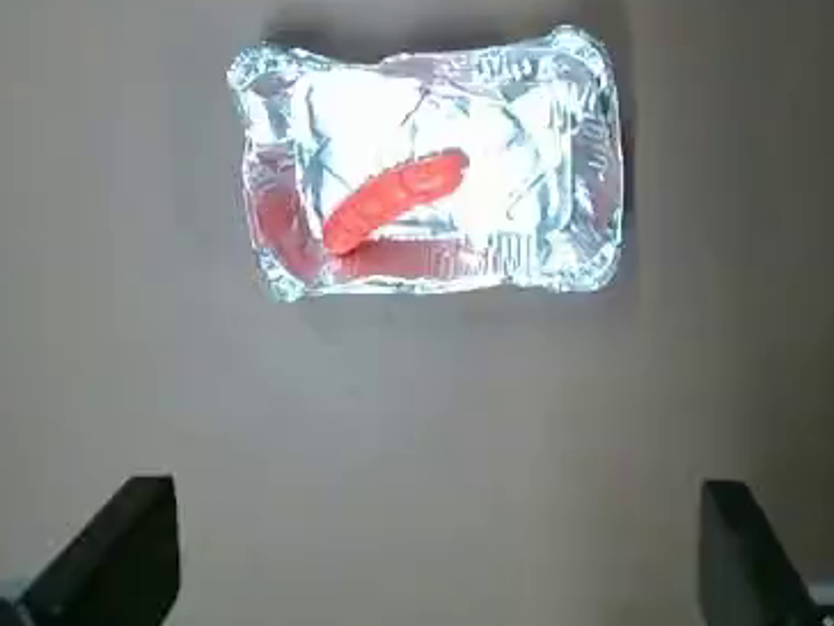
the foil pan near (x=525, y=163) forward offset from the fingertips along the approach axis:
40.9 centimeters
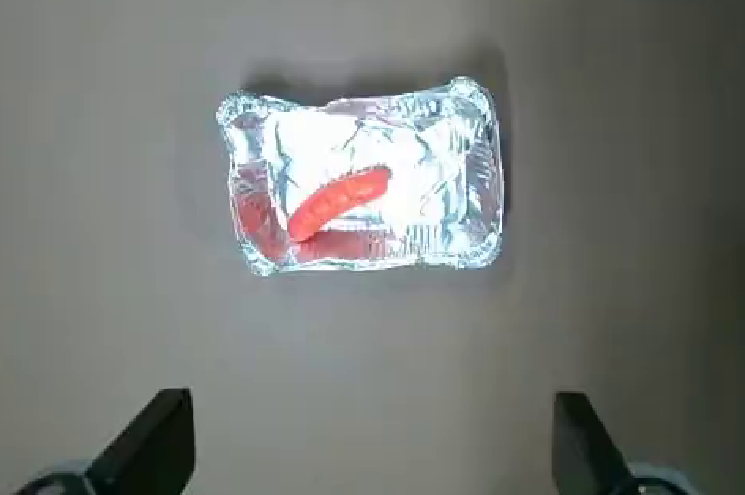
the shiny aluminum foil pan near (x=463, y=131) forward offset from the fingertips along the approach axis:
37.0 centimeters
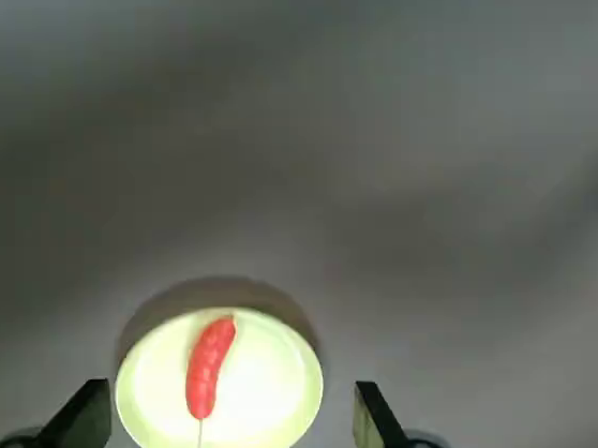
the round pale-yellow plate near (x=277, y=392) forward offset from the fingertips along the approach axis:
24.0 centimeters
